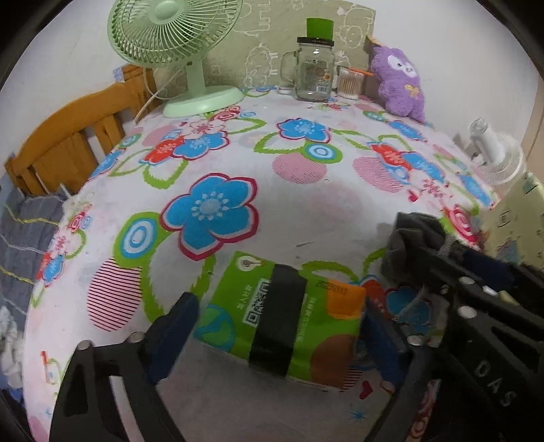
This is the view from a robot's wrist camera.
- Say which is nearer to the lens: point (x=264, y=221) or point (x=420, y=150).
- Point (x=264, y=221)
- For point (x=133, y=139) and point (x=173, y=222), how much farther from the camera is the first?
- 4.6 inches
- Estimate how far from the lens point (x=113, y=201) is.
- 6.9 inches
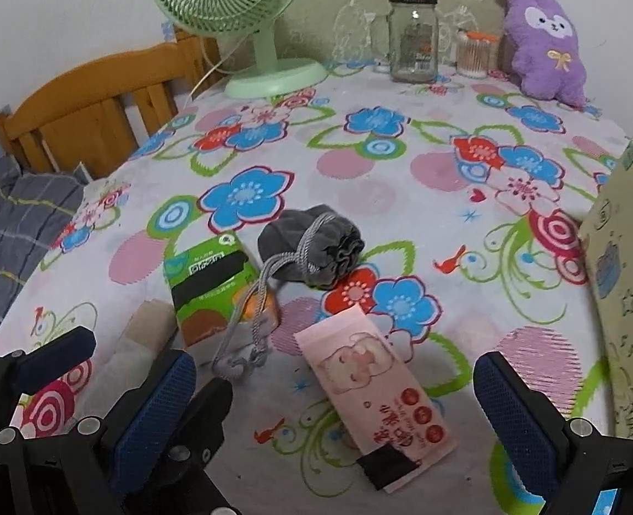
- Say which is nearer to the lens: point (x=60, y=228) or point (x=339, y=153).
- Point (x=339, y=153)
- For point (x=232, y=40) and point (x=407, y=17), how much farther from the camera is the first?
- 7.6 inches
- Estimate how far from the lens point (x=179, y=420) is.
- 3.8 inches
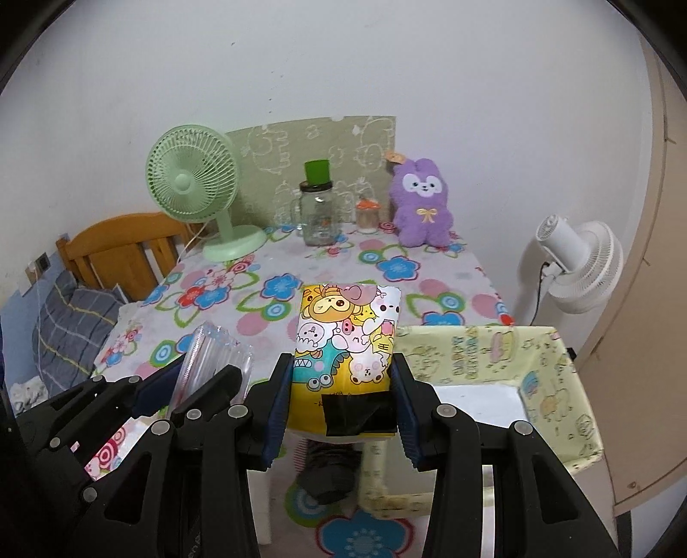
- Say which is nearer to the lens: point (x=283, y=405) or point (x=439, y=462).
- Point (x=439, y=462)
- For point (x=283, y=109) and point (x=273, y=310), how much farther from the camera is the first?
- 3.9 inches
- Estimate how far from the lens point (x=258, y=236) is.
- 24.4 inches
